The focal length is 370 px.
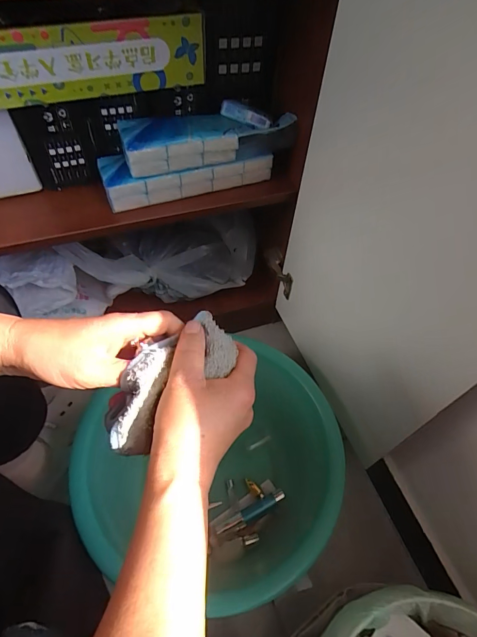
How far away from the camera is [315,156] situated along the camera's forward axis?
0.536 metres

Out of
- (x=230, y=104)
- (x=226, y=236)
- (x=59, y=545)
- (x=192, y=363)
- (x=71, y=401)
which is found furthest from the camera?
(x=226, y=236)

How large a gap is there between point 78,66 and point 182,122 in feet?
0.475

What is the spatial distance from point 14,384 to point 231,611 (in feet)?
1.307

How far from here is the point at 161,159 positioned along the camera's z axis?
49.4cm

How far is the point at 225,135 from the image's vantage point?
0.502 metres

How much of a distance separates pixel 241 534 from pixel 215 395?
44.6 cm

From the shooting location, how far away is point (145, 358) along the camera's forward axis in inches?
10.35

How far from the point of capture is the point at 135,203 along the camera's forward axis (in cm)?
53.2

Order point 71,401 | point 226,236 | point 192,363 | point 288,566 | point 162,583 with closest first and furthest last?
point 162,583
point 192,363
point 288,566
point 71,401
point 226,236

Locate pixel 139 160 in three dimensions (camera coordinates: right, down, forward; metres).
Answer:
(-0.131, -0.208, 0.487)

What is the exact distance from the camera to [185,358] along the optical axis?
0.264 m

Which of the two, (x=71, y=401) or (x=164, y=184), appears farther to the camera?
(x=71, y=401)

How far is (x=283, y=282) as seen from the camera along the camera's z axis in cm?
72.5

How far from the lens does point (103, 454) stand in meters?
0.527

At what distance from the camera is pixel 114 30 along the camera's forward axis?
400 millimetres

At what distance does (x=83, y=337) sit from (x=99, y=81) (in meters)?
0.343

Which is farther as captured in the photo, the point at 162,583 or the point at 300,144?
the point at 300,144

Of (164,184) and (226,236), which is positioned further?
(226,236)

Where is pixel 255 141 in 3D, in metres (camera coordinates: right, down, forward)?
(0.025, -0.259, 0.540)

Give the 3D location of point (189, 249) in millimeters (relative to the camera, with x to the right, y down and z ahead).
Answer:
(-95, -133, 717)

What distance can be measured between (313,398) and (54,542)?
0.398m

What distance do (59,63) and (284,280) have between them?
47.1 cm
